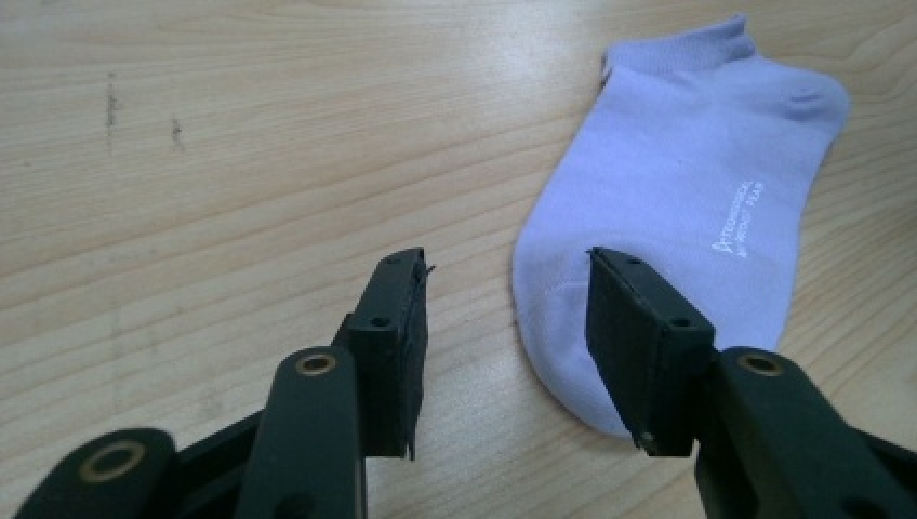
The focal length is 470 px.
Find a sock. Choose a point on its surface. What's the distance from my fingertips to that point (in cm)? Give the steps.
Where the fingertips would meet: pixel (501, 286), depth ≈ 11.2 cm
Sock: pixel (675, 189), depth ≈ 15.8 cm
Forward = object depth − fingertip depth = 15.8 − 11.2 = 4.6 cm
Right of the fingertips ≈ 6.3 cm
Down from the fingertips ≈ -3.0 cm
Total distance = √(forward² + right² + down²) = √(4.6² + 6.3² + (-3.0)²) = 8.4 cm
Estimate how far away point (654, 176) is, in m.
0.16
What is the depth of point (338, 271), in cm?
13.6
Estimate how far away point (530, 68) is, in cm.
19.1
